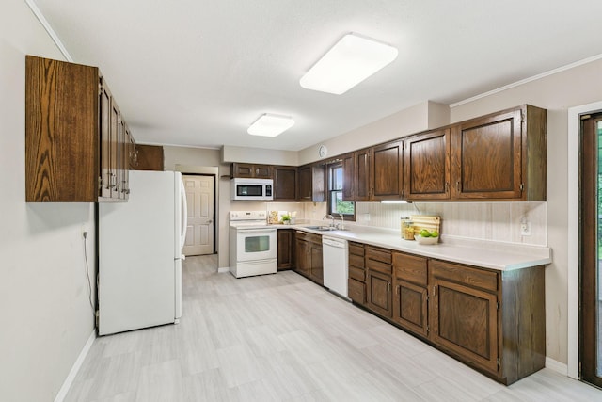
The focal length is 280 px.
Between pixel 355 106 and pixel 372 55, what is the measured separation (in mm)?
1407

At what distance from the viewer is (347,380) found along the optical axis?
2.22 metres

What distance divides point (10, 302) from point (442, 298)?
2.97 meters

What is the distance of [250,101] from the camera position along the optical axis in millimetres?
3115

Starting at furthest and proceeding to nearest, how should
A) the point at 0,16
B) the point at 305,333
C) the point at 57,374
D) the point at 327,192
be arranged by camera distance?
the point at 327,192, the point at 305,333, the point at 57,374, the point at 0,16

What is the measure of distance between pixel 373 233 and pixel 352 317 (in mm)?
1365

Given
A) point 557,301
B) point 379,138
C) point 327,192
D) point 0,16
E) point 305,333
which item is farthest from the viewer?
point 327,192

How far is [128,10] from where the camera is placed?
1631mm

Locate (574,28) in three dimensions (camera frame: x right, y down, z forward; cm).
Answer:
(172, -109, 179)

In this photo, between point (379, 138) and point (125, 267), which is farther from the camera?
point (379, 138)

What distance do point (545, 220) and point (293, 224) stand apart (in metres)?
4.19

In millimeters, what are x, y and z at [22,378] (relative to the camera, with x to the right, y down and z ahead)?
(-1432, 913, 1458)

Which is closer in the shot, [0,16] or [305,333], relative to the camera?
[0,16]

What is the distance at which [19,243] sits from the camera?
4.80 ft

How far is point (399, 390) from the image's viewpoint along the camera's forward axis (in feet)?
6.89

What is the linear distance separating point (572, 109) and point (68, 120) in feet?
11.5

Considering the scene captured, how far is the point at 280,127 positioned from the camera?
3738mm

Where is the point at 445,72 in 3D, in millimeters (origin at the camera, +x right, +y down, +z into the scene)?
(1227, -1087, 2412)

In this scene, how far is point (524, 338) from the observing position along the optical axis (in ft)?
7.42

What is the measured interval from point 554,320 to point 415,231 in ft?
4.78

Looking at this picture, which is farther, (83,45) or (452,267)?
(452,267)

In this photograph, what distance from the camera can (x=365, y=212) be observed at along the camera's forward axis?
462 centimetres

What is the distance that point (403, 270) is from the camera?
3.00 m
